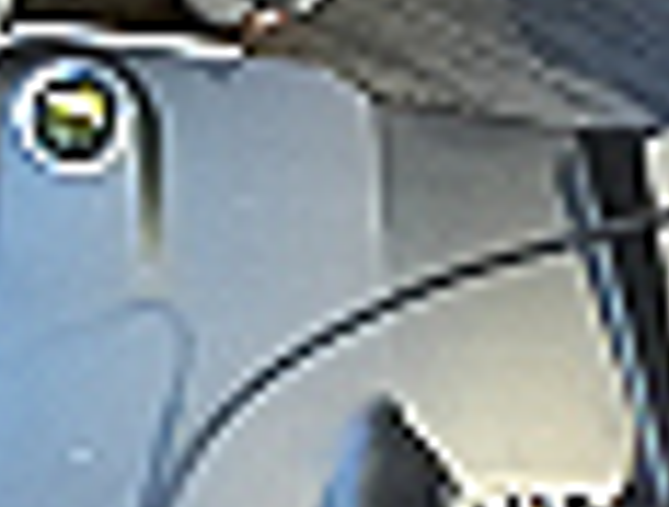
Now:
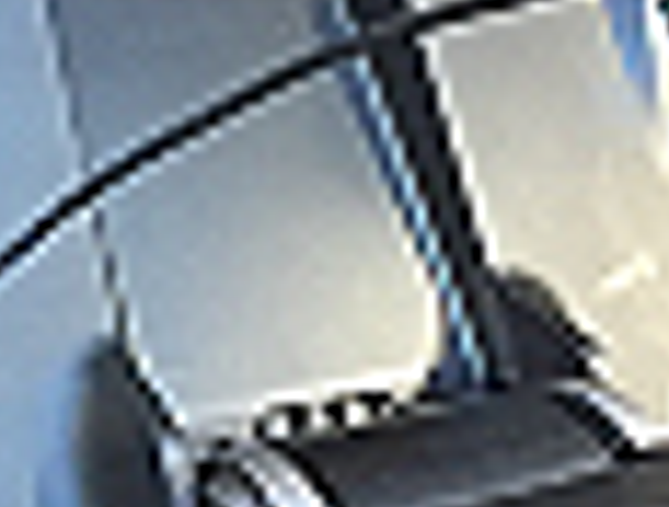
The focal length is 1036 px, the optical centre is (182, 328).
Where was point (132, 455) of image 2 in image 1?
[412, 499]
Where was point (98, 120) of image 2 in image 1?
[387, 223]
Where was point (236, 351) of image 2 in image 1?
[474, 436]
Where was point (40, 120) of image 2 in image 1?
[359, 212]
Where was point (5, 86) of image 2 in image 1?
[338, 182]
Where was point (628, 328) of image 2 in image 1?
out of view
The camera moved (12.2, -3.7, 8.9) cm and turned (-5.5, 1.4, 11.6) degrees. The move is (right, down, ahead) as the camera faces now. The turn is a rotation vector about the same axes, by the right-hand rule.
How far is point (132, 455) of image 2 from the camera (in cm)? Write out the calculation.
Same point in image 1: (412, 499)
Lens distortion: small
With the camera's turn undone = (412, 499) rotated by (5.5, -1.4, -11.6) degrees = (403, 352)
Shift in x = 403 - 132 = 271 px
Pixels from centre = 403 - 182 = 221 px
Depth = (focal length · move right - pixels from centre · move ahead) / shift = (1036 · 12.2 - 221 · 8.9) / 271 = (12639.2 - 1966.9) / 271 = 10672.3 / 271 = 39.4 cm
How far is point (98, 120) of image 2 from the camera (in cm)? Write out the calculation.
Same point in image 1: (387, 223)
Lens distortion: small
With the camera's turn undone = (387, 223) rotated by (5.5, -1.4, -11.6) degrees = (328, 85)
Shift in x = 328 - 98 = 230 px
Pixels from centre = 328 - 182 = 146 px
Depth = (focal length · move right - pixels from centre · move ahead) / shift = (1036 · 12.2 - 146 · 8.9) / 230 = (12639.2 - 1299.4) / 230 = 11339.8 / 230 = 49.3 cm
